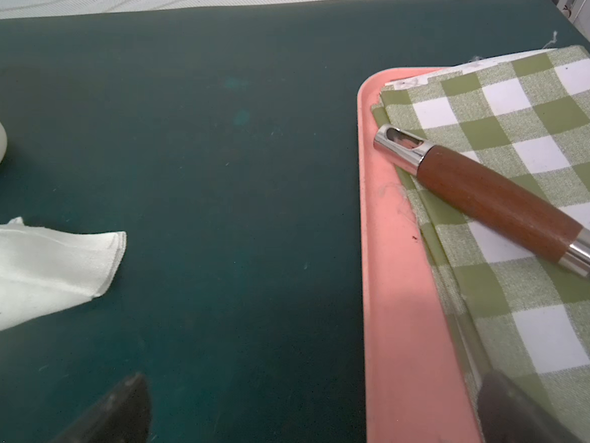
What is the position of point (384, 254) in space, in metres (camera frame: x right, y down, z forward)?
(0.049, 0.016, 0.182)

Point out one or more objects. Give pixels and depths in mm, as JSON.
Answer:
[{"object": "green checked cloth", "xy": [548, 157], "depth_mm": 206}, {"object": "wood-handled spatula", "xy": [493, 199], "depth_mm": 174}, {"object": "pink tray", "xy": [395, 273], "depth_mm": 176}]

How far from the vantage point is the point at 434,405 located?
143 millimetres

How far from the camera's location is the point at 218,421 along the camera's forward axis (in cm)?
15.4

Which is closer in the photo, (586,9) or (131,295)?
(131,295)

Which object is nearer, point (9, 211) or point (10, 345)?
point (10, 345)

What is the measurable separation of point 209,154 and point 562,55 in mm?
268

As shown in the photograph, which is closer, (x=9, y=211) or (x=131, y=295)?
(x=131, y=295)

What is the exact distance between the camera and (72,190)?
0.769 feet

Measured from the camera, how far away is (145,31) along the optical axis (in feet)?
1.165

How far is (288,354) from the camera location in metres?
0.167

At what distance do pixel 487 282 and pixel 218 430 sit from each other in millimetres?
142

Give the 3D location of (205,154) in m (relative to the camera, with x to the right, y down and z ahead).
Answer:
(-0.064, -0.046, 0.246)

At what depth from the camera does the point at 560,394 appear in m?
0.141

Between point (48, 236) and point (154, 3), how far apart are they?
304 millimetres

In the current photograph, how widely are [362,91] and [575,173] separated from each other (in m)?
0.144

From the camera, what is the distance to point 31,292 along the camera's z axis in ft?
0.587

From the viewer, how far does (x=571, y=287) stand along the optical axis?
0.163 metres
